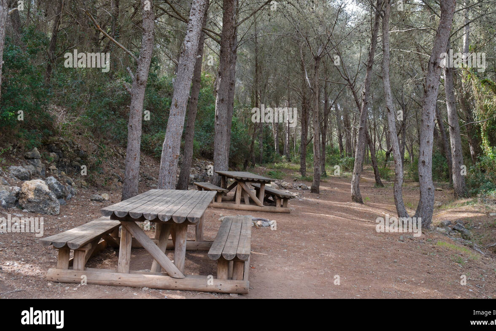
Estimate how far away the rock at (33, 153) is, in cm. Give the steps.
Endpoints: (24, 155), (40, 155)
Actual size ≈ 36.9 cm
Size in the image = 40 - 24 = 16 px
Focal length ≈ 370 px
Depth = focal length * actual size / size in the image = 370 * 36.9 / 16 = 853.3 cm
